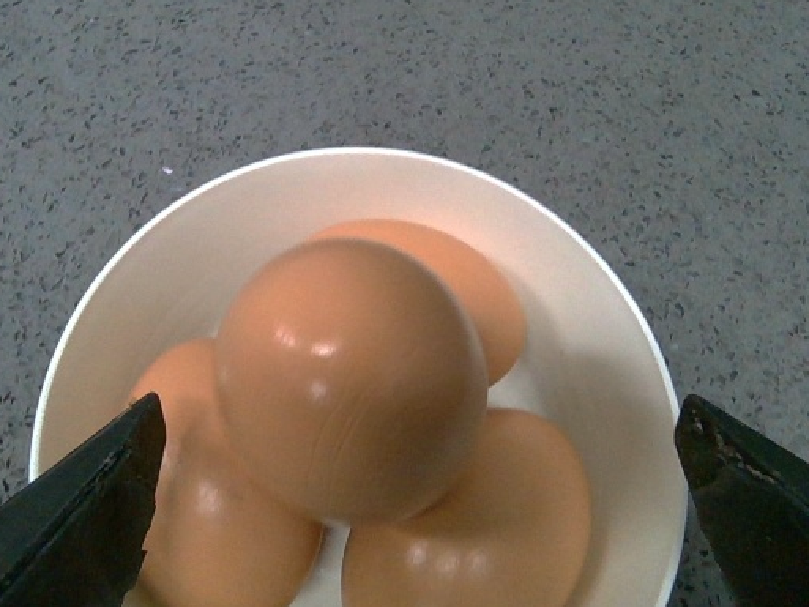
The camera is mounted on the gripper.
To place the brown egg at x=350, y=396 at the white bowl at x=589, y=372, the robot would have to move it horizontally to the right in the image.
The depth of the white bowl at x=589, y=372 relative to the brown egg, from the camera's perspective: farther.
